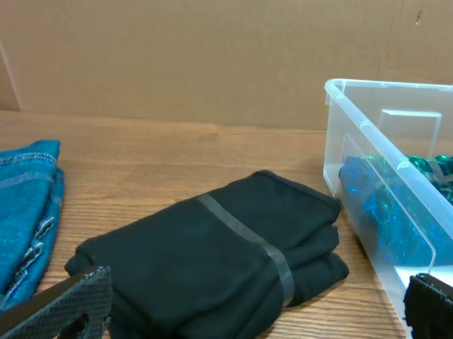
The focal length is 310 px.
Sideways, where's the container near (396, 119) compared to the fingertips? Right: 19.6 centimetres
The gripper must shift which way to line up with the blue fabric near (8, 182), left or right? Left
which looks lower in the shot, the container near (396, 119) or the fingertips The fingertips
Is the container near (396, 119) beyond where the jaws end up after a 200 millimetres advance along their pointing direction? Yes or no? Yes
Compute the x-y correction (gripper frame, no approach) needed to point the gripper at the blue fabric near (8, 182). Left: 26.6 centimetres / down: 7.9 centimetres
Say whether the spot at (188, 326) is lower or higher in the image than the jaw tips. Lower
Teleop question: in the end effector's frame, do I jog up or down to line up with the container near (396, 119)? Down
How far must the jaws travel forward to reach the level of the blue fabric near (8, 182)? Approx. 21.7 centimetres
